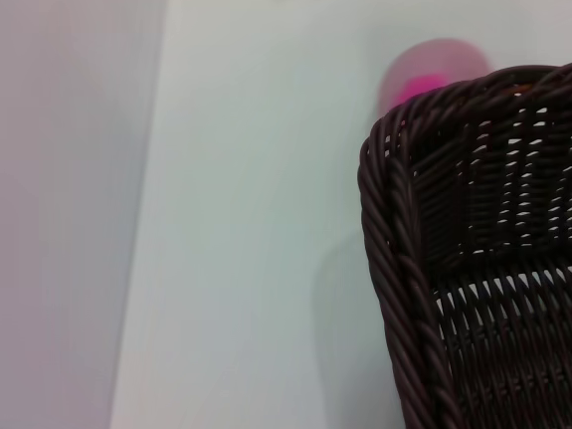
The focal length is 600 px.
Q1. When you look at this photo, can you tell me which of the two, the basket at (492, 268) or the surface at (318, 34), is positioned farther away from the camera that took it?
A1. The surface at (318, 34).

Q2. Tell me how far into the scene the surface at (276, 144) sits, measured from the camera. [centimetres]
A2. ~45.0 centimetres.

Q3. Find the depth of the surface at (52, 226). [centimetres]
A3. ~32.7 centimetres.

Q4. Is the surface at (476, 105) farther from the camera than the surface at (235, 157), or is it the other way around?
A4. The surface at (235, 157).

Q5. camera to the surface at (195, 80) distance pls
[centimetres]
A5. ~48.3 centimetres.

